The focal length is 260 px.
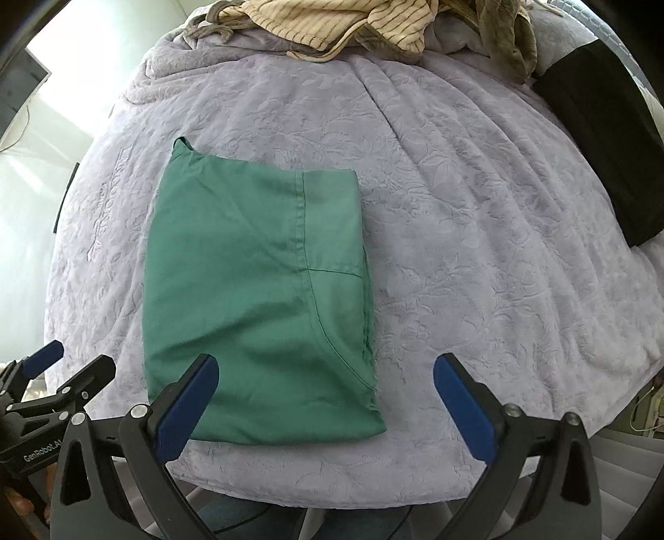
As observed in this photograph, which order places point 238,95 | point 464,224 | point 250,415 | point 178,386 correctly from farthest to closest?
point 238,95, point 464,224, point 250,415, point 178,386

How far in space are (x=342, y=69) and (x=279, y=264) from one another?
0.391 m

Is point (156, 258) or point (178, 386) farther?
point (156, 258)

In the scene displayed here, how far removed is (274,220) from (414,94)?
0.315 meters

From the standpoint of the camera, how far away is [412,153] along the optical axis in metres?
0.293

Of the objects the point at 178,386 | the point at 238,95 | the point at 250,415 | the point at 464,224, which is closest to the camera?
the point at 178,386

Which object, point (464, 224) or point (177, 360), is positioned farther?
point (464, 224)

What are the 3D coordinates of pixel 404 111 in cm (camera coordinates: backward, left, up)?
(-30.7, -11.2, 24.8)

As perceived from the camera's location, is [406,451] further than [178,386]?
Yes

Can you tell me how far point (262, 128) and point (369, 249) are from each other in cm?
23.3

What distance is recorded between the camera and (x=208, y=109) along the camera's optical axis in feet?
1.120

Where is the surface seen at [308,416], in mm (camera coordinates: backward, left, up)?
(-199, 17, -116)

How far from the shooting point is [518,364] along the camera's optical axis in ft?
0.707

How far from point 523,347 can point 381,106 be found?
0.377 meters

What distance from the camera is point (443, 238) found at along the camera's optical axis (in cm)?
26.4

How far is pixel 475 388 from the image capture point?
76 mm

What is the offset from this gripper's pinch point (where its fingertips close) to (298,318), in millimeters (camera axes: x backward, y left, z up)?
(-85, 26, 4)

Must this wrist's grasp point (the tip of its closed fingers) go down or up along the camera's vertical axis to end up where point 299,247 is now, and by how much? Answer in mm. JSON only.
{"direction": "up", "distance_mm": 67}

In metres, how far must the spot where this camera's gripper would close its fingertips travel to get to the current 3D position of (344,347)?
0.069

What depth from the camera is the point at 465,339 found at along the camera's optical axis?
0.233 metres

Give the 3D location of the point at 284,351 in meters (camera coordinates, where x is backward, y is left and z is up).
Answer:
(-0.210, 0.037, -0.060)

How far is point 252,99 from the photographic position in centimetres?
33.2

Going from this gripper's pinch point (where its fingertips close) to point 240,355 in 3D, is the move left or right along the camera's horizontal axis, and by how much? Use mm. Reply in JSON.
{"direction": "left", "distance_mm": 80}

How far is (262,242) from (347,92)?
297mm

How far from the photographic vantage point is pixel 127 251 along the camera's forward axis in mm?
298

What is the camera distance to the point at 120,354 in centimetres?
26.1

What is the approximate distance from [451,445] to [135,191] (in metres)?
0.560
